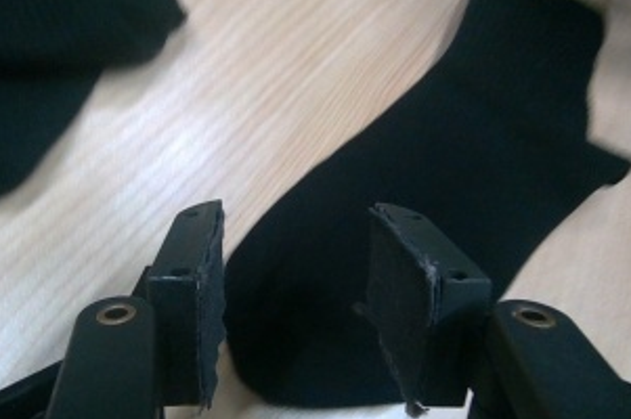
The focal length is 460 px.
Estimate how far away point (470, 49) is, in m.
0.214
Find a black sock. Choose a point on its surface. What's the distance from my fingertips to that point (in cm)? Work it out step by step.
Where the fingertips would meet: at (294, 256), depth ≈ 11.4 cm
Black sock: at (476, 156), depth ≈ 18.4 cm
Forward = object depth - fingertip depth = 18.4 - 11.4 = 7.0 cm
Right of the fingertips ≈ 8.0 cm
Down from the fingertips ≈ -3.6 cm
Straight-line distance = √(forward² + right² + down²) = √(7.0² + 8.0² + (-3.6)²) = 11.2 cm
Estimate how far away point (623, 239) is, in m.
0.183
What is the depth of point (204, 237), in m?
0.087
